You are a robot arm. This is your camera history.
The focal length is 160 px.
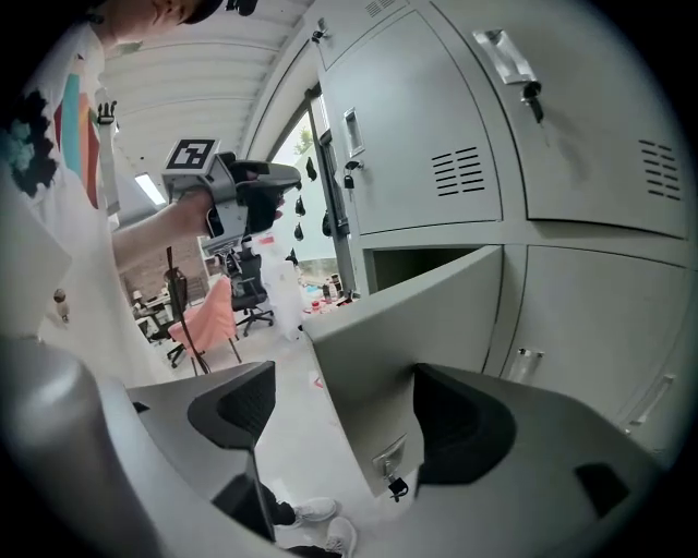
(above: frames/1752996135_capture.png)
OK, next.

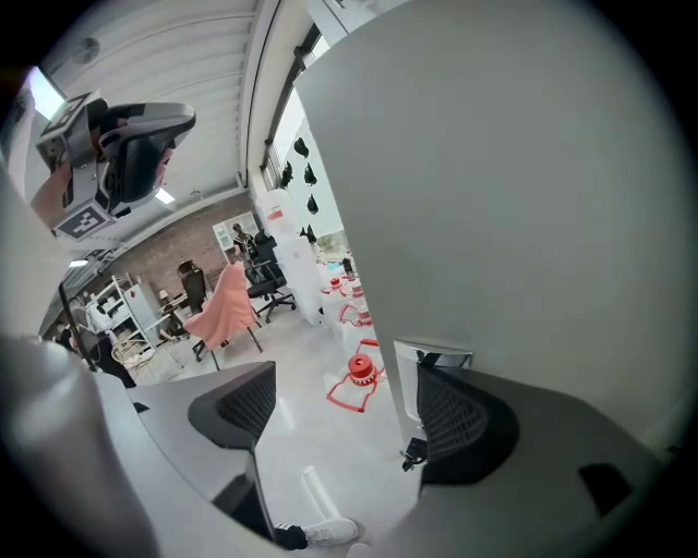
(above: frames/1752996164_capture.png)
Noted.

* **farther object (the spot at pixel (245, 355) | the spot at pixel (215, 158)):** the spot at pixel (215, 158)
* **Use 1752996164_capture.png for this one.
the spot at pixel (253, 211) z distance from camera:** 3666 mm
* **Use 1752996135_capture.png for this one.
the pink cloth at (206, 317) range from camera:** 1195 mm
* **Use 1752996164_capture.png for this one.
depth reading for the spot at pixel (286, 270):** 1480 mm
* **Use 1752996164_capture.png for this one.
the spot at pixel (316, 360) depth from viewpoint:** 1160 mm
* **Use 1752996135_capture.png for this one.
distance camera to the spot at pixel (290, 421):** 816 mm
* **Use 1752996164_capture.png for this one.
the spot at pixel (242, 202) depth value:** 3507 mm
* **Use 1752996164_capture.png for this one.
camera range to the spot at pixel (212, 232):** 3242 mm
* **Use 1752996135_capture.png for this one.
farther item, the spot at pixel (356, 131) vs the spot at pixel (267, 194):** the spot at pixel (356, 131)
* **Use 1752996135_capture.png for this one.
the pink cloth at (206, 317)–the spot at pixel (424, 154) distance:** 1772 mm
